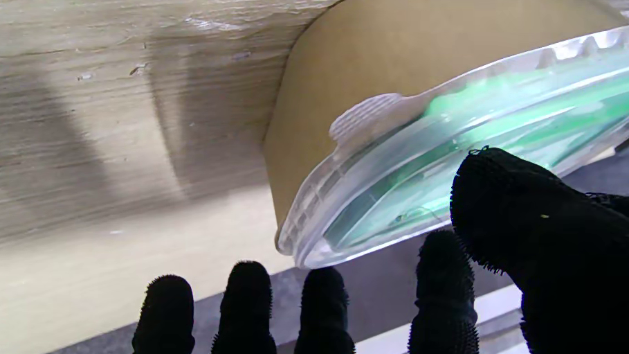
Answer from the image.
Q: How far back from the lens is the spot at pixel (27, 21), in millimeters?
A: ~84 mm.
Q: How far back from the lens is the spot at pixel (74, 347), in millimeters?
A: ~360 mm.
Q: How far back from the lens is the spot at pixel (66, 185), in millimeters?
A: ~140 mm.
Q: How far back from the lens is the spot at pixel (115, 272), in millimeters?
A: ~236 mm.
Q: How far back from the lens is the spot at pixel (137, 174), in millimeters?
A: ~152 mm.
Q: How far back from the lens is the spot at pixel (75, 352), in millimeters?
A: ~357 mm.
